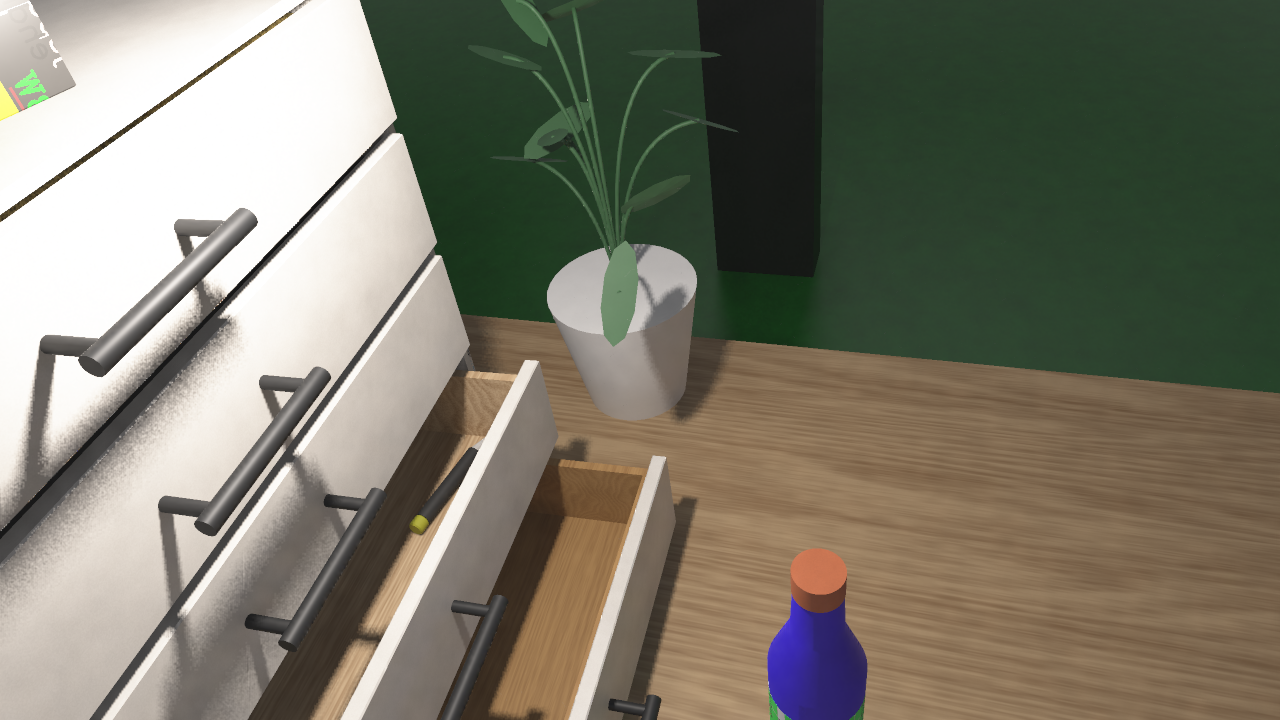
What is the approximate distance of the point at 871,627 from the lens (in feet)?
2.303

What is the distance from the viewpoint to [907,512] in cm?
78.2

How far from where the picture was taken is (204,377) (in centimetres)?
43.1

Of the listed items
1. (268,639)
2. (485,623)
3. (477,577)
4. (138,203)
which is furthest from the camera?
(477,577)

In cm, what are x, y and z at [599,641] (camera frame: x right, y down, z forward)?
(-2.8, 19.6, 61.3)

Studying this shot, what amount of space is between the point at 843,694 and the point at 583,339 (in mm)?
418

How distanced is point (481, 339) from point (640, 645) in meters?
0.468

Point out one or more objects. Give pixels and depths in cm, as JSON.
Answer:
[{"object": "bottle", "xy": [817, 647], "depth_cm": 49.7}]

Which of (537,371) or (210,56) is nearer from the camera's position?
(210,56)

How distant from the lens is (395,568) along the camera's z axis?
0.668 metres

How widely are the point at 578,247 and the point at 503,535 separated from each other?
1792 mm

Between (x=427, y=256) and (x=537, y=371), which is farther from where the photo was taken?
(x=537, y=371)

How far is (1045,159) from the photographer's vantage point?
2445mm

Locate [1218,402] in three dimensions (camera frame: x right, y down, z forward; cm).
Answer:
(54.8, 4.0, 83.5)

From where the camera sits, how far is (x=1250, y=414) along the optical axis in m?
0.819

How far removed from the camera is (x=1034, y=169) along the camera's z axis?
2413 mm

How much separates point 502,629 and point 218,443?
35.3 centimetres

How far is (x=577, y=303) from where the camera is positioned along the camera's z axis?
851 mm
